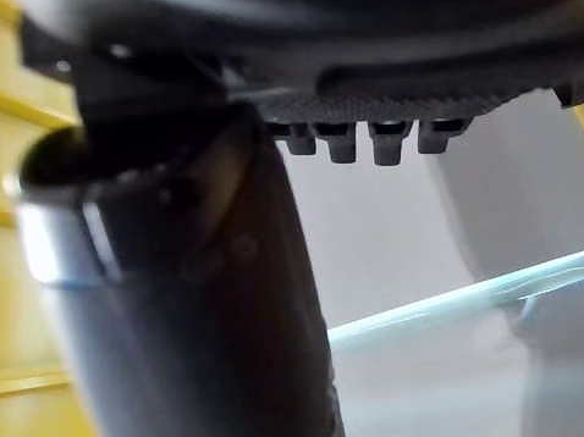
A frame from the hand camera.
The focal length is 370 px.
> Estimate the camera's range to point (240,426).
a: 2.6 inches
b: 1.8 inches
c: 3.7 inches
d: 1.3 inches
a
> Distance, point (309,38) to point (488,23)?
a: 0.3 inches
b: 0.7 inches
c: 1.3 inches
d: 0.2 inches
c
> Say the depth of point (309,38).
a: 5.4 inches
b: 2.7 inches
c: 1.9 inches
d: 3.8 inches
b
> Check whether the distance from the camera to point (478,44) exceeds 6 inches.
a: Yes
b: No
b
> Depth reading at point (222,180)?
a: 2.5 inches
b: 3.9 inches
a
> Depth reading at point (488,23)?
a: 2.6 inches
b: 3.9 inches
a
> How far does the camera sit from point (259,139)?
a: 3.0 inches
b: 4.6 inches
a
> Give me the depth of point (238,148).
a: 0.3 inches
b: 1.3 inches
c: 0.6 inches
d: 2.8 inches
d
